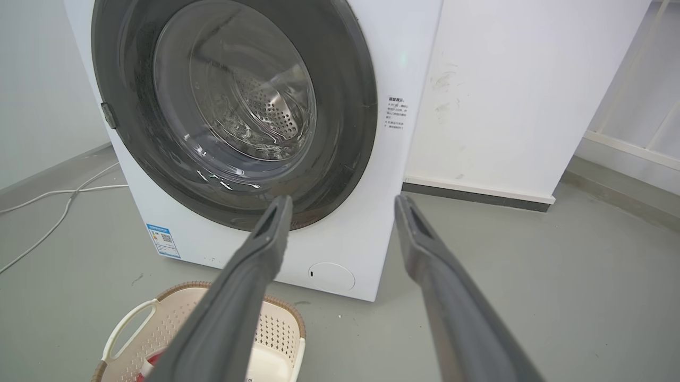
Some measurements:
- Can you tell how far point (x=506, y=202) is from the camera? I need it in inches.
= 42.3
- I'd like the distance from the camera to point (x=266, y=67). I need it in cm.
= 44.1
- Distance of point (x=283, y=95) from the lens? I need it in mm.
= 469
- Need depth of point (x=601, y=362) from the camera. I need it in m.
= 0.571
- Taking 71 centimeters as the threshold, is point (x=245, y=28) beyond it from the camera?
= no
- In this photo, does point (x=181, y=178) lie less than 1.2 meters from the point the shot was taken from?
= yes
